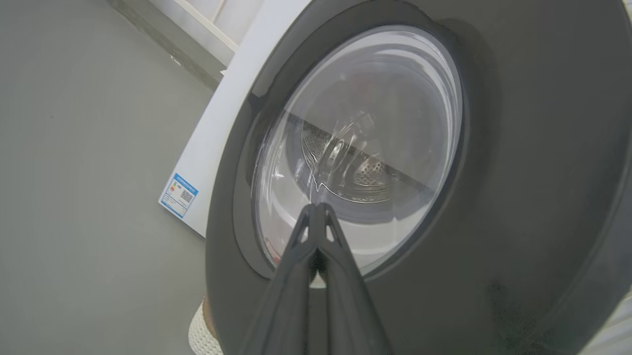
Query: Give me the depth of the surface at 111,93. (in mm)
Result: 694 mm
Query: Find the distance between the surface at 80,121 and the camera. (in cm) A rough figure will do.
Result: 58 cm
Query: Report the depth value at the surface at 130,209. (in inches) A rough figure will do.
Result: 21 in
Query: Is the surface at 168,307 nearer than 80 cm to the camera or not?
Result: Yep
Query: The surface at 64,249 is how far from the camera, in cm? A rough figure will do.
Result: 41 cm
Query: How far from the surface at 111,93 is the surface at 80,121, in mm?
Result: 165 mm
